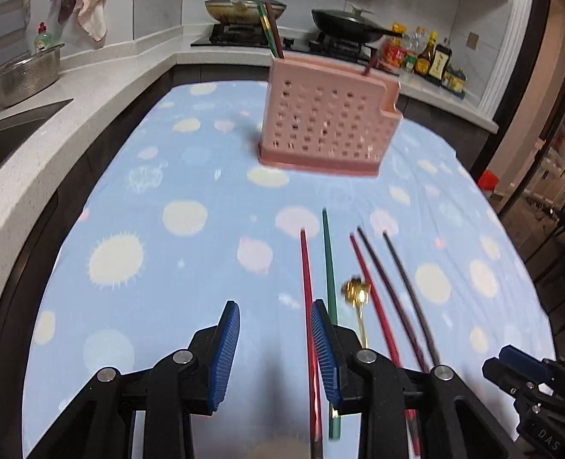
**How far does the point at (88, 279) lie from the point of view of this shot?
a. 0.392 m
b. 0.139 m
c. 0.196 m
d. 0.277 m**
c

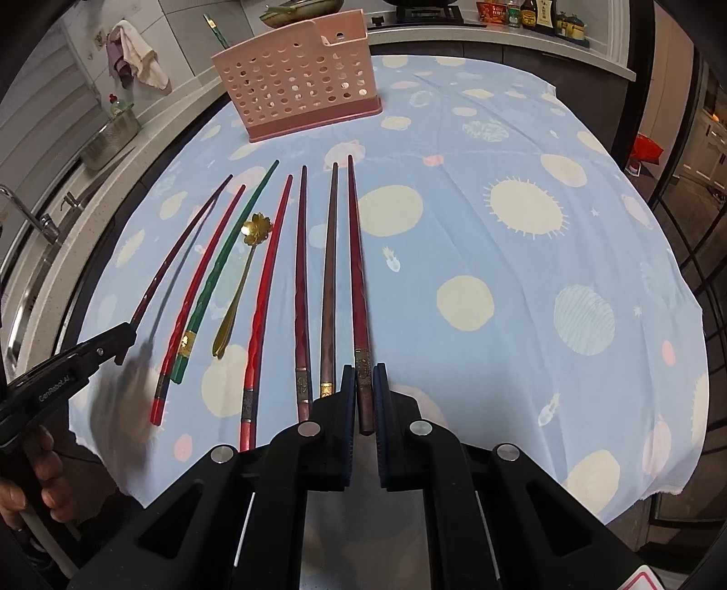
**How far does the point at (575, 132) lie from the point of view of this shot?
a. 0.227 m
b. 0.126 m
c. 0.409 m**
a

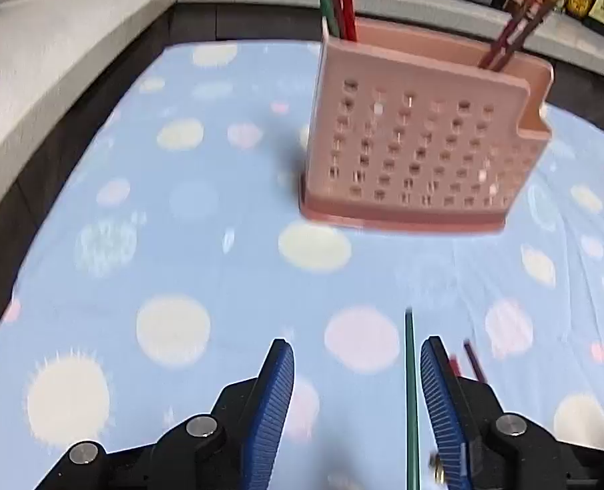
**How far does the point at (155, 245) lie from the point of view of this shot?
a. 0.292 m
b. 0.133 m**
a

